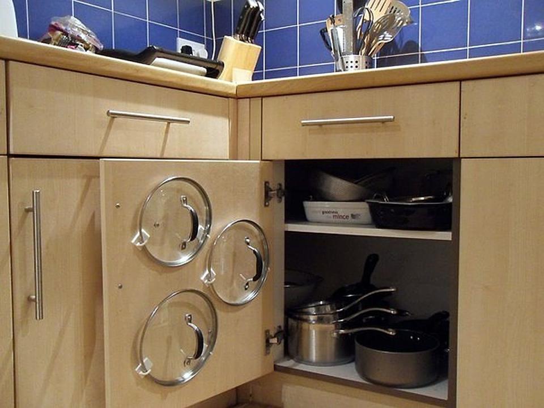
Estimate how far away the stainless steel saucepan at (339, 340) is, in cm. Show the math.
Edge pixels: (286, 342), (395, 332)
Actual span ~ 28.2 cm
Span in pixels = sqrt((395 - 286)**2 + (342 - 332)**2) = 109 px
Focal length ~ 550 px
Distance = focal length * actual span / span in pixels = 550 * 28.2 / 109 = 142.3 cm
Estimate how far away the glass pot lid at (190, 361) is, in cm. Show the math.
Edge pixels: (176, 291), (176, 386)
Actual span ~ 19.4 cm
Span in pixels = 386 - 291 = 95 px
Distance = focal length * actual span / span in pixels = 550 * 19.4 / 95 = 112.3 cm
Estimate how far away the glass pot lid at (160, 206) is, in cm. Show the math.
Edge pixels: (172, 176), (172, 267)
Actual span ~ 18.1 cm
Span in pixels = 267 - 176 = 91 px
Distance = focal length * actual span / span in pixels = 550 * 18.1 / 91 = 109.4 cm
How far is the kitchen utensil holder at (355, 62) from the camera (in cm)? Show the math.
Edge pixels: (338, 64), (372, 63)
Actual span ~ 9.3 cm
Span in pixels = sqrt((372 - 338)**2 + (64 - 63)**2) = 34 px
Distance = focal length * actual span / span in pixels = 550 * 9.3 / 34 = 150.4 cm
